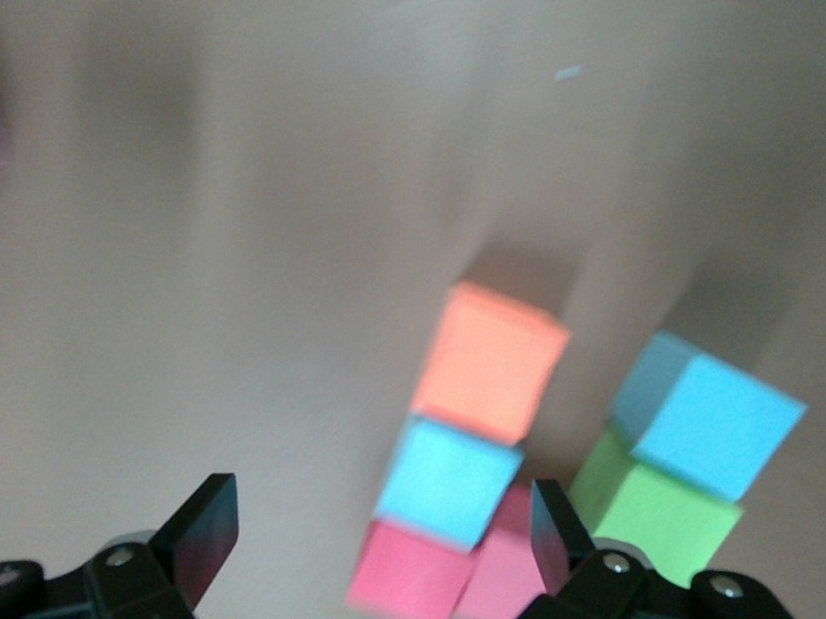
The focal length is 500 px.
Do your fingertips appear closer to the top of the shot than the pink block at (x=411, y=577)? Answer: yes
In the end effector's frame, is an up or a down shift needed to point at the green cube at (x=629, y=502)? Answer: down
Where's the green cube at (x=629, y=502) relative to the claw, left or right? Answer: right
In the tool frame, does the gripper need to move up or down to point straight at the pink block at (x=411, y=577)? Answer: down
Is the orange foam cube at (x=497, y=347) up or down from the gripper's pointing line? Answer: up
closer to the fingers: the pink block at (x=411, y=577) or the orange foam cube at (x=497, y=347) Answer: orange foam cube
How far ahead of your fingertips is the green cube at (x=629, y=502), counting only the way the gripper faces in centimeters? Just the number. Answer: 9.7
